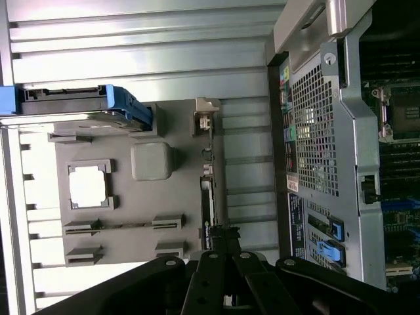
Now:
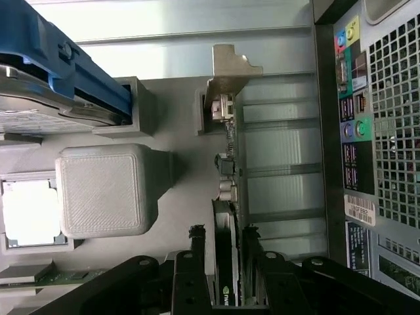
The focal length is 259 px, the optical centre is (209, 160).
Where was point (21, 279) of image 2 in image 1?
[82, 226]
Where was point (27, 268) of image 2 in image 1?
[84, 222]
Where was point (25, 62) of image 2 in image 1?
[122, 110]
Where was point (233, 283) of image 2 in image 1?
[210, 218]
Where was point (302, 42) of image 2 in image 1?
[261, 76]
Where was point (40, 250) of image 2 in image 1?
[92, 210]
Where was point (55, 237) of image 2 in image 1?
[101, 202]
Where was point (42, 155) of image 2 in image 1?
[92, 150]
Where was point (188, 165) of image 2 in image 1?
[186, 155]
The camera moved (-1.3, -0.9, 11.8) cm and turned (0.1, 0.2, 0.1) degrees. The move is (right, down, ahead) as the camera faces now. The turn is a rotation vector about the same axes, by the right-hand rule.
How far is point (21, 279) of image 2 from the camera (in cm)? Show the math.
In image 1: (82, 226)
Lens distortion: small
Corrected for the turn = (82, 226) rotated by (-0.1, -0.2, -0.1) degrees = (81, 227)
Shift in x = 81 − 21 = 60 px
Pixels from centre = 81 − 209 = -128 px
Depth = (focal length × move right − pixels from centre × move ahead) ÷ shift = (259 × (-1.3) − (-128) × 11.8) ÷ 60 = (-336.7 − (-1510.4)) ÷ 60 = 1173.7 ÷ 60 = 19.6 cm
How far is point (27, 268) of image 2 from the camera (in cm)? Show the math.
In image 1: (84, 222)
Lens distortion: small
Corrected for the turn = (84, 222) rotated by (-0.1, -0.2, -0.1) degrees = (83, 223)
Shift in x = 83 − 27 = 56 px
Pixels from centre = 83 − 209 = -126 px
Depth = (focal length × move right − pixels from centre × move ahead) ÷ shift = (259 × (-1.3) − (-126) × 11.8) ÷ 56 = (-336.7 − (-1486.8)) ÷ 56 = 1150.1 ÷ 56 = 20.5 cm
